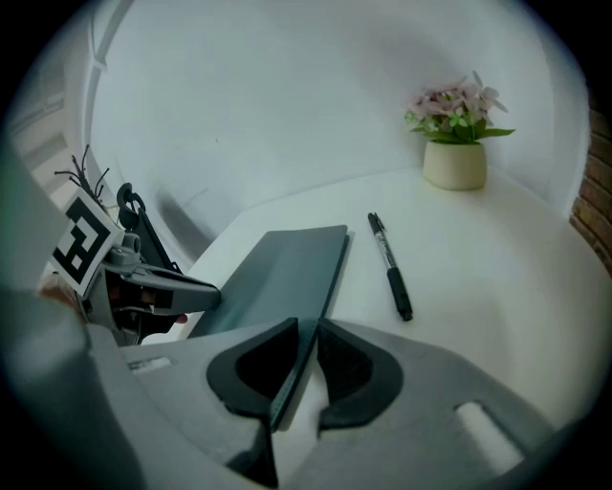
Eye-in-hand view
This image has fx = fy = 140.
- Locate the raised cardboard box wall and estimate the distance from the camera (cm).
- This photo doesn't show any raised cardboard box wall.
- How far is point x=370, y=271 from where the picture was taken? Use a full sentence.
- Measured from the camera, point x=370, y=271 is 13.9 cm away.
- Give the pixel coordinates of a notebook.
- x=276, y=273
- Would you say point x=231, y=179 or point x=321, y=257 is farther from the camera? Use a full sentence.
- From the camera's viewpoint, the farther of point x=231, y=179 and point x=321, y=257 is point x=231, y=179.
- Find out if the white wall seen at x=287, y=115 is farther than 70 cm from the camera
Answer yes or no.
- no
